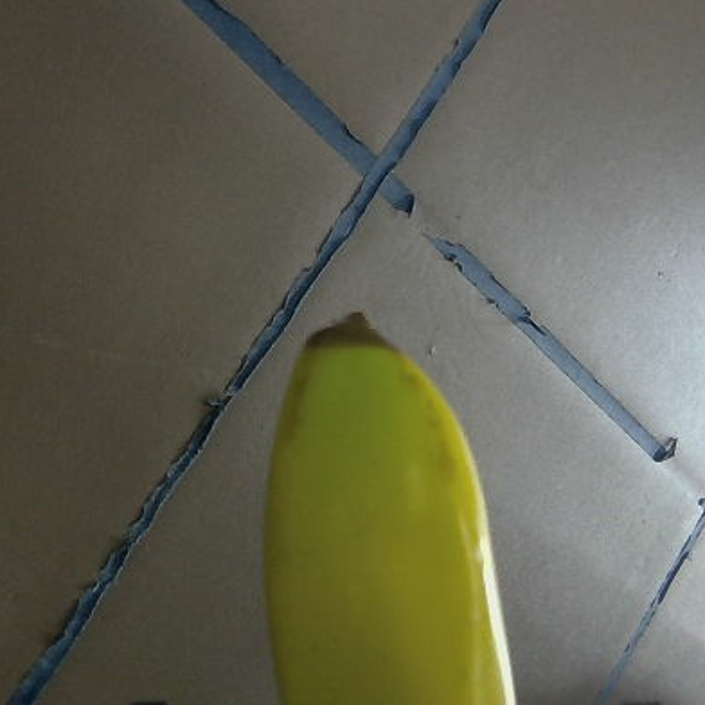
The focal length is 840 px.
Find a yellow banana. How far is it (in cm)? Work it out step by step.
Pixel: (378, 551)
Opposite edges: (266, 529), (482, 502)
Size in the image = √((482 − 266)² + (529 − 502)²) = 218 px
Real size ≈ 3.3 cm
Distance from the camera = focal length × real size / size in the image = 840 × 3.3 / 218 = 12.7 cm
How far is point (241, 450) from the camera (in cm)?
33.4
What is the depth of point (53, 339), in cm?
27.8
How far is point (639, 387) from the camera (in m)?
0.488
